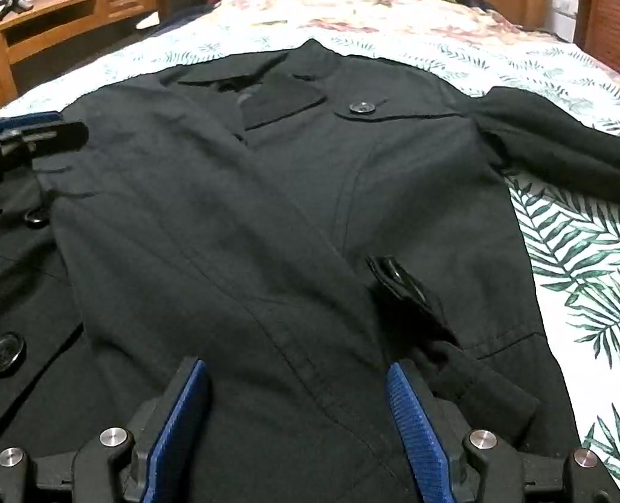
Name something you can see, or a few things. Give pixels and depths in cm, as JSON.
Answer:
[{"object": "coat", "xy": [199, 208], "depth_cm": 17.6}, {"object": "wooden desk", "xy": [23, 27], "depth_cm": 90.5}]

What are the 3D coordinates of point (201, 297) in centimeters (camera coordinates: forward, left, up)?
(13.0, 3.9, -1.7)

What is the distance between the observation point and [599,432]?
99mm

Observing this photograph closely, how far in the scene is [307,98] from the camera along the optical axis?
13.83 inches

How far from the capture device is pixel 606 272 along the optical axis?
17.7cm

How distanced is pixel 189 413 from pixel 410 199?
15.6cm

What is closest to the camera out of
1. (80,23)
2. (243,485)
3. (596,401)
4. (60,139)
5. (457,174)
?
(243,485)

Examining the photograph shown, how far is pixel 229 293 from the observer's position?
0.440 feet

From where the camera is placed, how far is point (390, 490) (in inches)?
3.25

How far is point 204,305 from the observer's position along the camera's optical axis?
12.8 centimetres

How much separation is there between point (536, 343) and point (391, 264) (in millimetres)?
61

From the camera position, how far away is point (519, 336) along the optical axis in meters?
0.118

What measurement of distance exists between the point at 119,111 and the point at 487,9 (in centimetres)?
153.5

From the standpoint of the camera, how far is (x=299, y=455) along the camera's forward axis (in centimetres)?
9.2

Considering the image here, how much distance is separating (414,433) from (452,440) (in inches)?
0.56

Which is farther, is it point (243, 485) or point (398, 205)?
point (398, 205)

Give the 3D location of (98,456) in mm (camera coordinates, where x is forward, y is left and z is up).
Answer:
(60, 44, -42)
